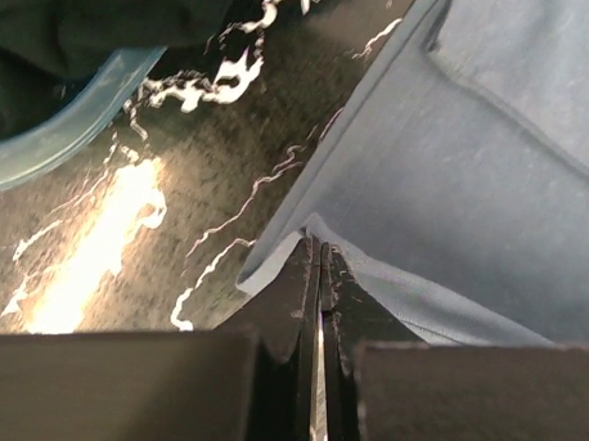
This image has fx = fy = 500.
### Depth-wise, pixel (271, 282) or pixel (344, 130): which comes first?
Pixel (271, 282)

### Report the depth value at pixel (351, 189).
~24.4 cm

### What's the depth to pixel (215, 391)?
~4.5 cm

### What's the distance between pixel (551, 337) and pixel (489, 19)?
~16.8 cm

